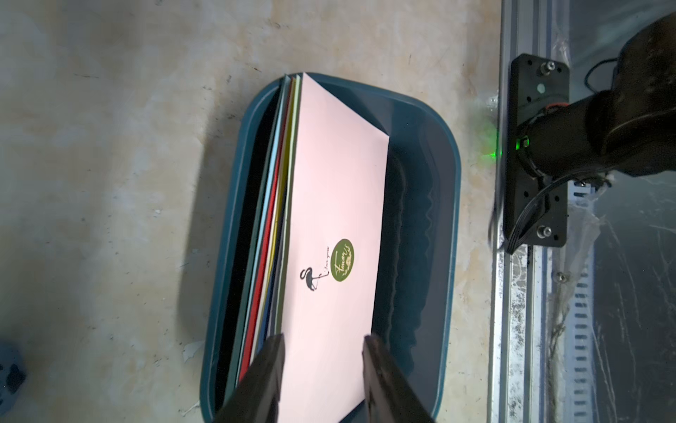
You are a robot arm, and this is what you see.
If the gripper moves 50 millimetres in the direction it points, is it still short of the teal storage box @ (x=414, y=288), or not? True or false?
True.
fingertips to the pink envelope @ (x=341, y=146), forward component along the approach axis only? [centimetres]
10.9 centimetres.
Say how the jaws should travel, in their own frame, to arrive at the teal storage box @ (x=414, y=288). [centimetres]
7.4 centimetres to the right / 5.7 centimetres down / 8.9 centimetres forward.
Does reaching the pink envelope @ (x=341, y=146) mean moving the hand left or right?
Right.
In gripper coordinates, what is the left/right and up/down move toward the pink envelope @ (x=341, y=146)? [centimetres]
1.0 centimetres to the right / 5.1 centimetres up.
